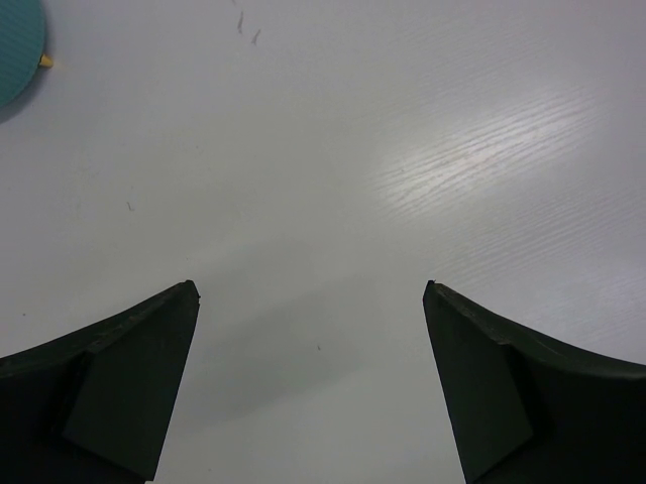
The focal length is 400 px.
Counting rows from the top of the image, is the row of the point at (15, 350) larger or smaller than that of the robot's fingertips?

larger

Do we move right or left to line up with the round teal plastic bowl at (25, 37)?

left

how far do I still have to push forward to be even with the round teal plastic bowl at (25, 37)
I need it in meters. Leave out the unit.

0.225

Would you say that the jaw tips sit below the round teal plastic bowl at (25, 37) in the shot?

yes

